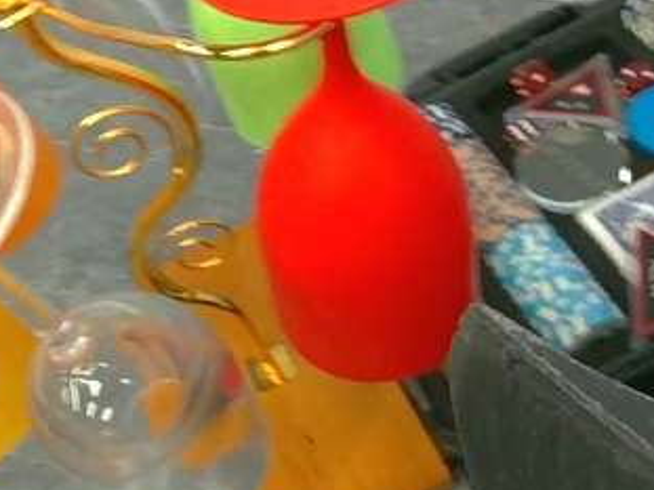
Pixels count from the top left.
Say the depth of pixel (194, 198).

0.643 meters.

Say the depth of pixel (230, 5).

0.225 meters.

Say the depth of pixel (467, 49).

0.635 meters.

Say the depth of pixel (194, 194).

0.644 meters.

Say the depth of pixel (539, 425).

0.111 meters.

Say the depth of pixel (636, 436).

0.095 meters.

